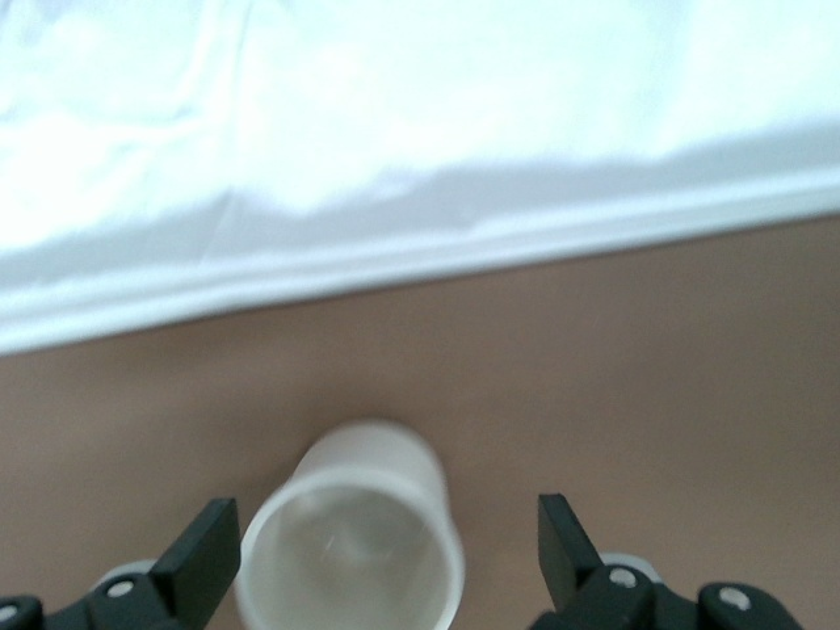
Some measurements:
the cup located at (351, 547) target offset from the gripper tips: left: 30 mm, then down: 88 mm, then forward: 120 mm
